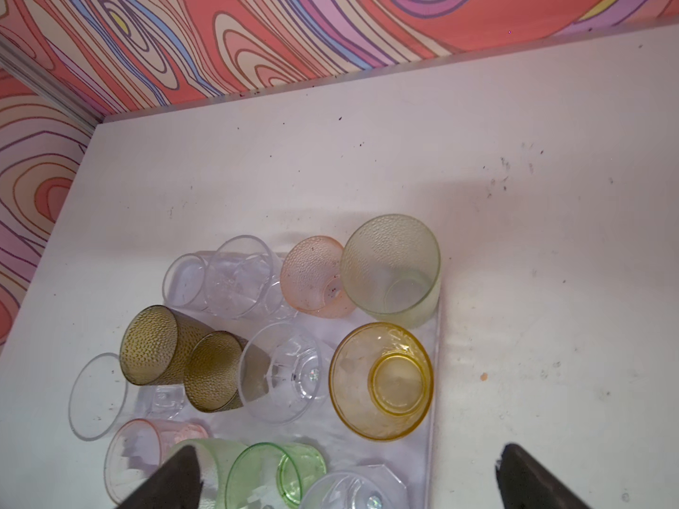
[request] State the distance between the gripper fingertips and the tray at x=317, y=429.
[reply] around 26.4 cm
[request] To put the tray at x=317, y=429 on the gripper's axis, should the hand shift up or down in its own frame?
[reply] down
